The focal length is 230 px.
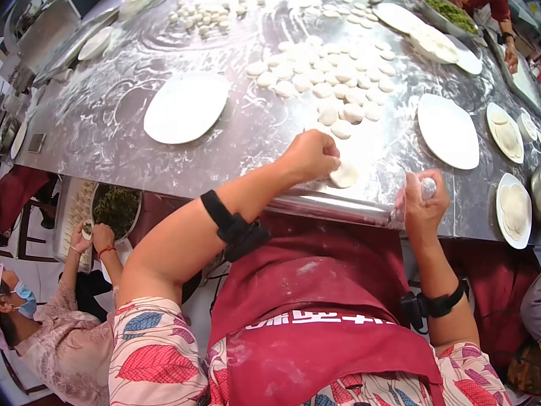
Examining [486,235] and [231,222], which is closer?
[231,222]

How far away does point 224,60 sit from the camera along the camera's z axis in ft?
1.488

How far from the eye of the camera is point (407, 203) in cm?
27.2

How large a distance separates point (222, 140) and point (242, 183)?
187 mm

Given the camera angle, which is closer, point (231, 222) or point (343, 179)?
point (231, 222)

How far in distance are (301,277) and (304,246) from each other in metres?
0.075

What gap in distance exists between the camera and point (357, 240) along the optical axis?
1.316 feet

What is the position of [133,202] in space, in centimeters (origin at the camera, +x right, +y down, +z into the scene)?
(-46.2, -0.3, 66.9)

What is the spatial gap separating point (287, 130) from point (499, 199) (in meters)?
0.515

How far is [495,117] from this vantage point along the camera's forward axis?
37.0 cm

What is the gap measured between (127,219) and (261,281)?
22.53 inches

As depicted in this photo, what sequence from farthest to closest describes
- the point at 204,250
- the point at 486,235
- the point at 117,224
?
the point at 117,224, the point at 486,235, the point at 204,250

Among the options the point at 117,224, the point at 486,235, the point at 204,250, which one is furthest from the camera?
the point at 117,224

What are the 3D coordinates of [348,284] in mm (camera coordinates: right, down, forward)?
(119, 128, 326)

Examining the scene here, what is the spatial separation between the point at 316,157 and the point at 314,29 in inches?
16.51

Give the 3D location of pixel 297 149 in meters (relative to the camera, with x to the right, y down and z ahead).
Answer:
(0.035, -0.071, 0.300)

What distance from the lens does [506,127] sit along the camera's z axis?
13.62 inches

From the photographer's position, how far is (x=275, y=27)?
47.3 cm

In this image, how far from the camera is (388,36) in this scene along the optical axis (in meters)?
0.452

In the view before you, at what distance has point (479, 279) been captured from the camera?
42.3 centimetres

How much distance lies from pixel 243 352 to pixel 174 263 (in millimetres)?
123

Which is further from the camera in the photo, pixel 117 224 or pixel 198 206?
pixel 117 224

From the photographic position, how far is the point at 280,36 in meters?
0.463
